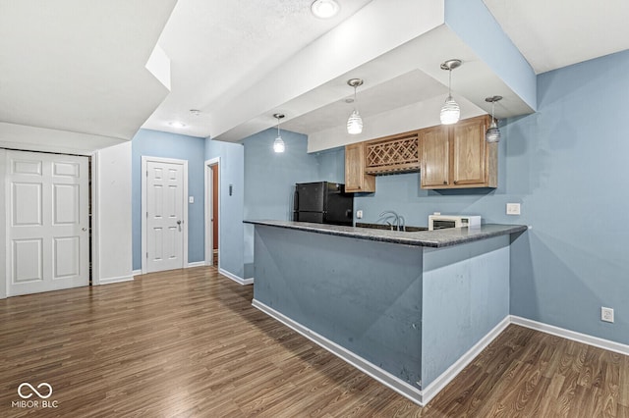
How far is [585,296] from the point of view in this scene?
8.82 ft

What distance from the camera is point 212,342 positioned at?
269cm

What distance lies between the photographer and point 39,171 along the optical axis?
416cm

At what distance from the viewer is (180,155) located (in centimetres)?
568

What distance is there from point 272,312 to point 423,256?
2039 mm

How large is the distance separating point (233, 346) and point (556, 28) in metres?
3.63

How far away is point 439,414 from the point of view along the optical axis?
178 cm

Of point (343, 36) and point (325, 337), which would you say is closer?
point (343, 36)

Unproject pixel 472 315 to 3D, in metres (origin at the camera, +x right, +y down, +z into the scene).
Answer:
(1.29, 0.87, 2.41)

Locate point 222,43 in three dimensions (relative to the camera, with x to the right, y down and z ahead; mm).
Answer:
(-774, -1395, 2475)

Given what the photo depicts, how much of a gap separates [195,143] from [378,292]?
16.6 ft

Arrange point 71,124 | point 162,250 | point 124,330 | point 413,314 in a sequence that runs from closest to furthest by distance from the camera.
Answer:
point 413,314 < point 124,330 < point 71,124 < point 162,250

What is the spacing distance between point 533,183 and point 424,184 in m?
1.07

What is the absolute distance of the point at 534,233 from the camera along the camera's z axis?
2.97 metres

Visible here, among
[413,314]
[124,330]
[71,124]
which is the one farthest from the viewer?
[71,124]

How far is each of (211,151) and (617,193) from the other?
224 inches

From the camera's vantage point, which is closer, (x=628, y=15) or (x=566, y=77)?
(x=628, y=15)

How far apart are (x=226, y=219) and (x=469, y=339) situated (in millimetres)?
4007

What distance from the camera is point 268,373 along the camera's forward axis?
2.20m

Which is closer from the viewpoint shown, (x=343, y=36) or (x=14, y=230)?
(x=343, y=36)

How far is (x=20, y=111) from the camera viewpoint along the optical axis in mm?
3158

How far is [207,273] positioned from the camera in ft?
17.5

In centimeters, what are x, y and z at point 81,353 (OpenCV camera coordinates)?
(-198, 123, 249)
